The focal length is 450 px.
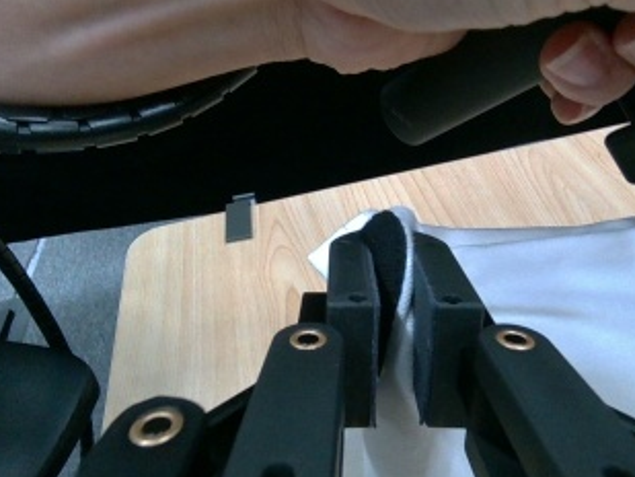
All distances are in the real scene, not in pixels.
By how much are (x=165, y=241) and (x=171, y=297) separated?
0.193 ft

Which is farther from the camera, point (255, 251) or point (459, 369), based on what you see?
point (255, 251)

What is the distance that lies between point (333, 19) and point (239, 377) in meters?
0.225

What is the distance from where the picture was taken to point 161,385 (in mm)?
277

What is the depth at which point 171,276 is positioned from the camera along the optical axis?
339 millimetres

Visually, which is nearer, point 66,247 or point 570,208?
point 570,208

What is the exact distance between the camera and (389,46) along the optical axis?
0.102 meters

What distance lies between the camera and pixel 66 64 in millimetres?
113

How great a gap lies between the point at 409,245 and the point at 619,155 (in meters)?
0.072

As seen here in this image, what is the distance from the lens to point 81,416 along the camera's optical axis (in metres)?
0.270

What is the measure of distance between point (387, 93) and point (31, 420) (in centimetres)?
26.6

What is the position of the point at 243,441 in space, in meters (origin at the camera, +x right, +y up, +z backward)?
(-0.008, -0.023, -0.052)

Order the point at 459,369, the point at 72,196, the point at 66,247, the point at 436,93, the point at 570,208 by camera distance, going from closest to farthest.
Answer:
the point at 459,369 → the point at 436,93 → the point at 570,208 → the point at 72,196 → the point at 66,247

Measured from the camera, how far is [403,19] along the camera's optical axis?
3.35 inches

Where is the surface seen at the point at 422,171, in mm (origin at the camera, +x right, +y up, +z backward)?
(92, 58, -387)

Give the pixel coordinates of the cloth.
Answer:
(625, 290)

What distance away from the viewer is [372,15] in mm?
89

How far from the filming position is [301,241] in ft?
1.134
